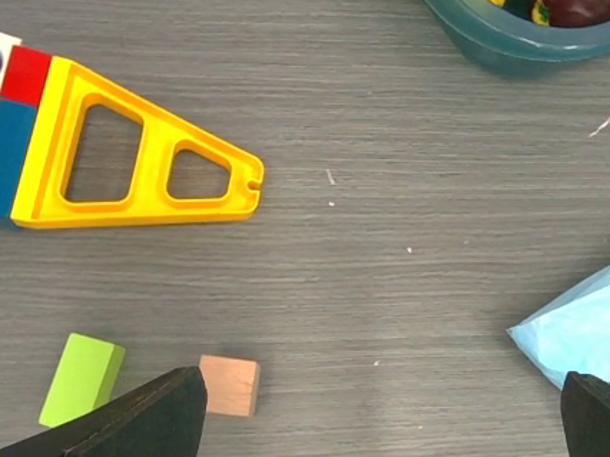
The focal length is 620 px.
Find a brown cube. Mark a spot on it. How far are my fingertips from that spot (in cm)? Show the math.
Where the fingertips would meet: pixel (379, 380), depth ~ 14.9 cm
Brown cube: pixel (231, 383), depth ~ 33.0 cm
Forward = object depth - fingertip depth = 33.0 - 14.9 = 18.1 cm
Right of the fingertips ~ -8.3 cm
Down from the fingertips ~ 2.4 cm
Total distance = sqrt(forward**2 + right**2 + down**2) = sqrt(18.1**2 + (-8.3)**2 + 2.4**2) = 20.1 cm
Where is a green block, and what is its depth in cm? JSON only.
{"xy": [82, 377], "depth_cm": 32.6}
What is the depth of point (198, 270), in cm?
36.8
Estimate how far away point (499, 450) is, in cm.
37.1
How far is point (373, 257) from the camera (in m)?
0.382
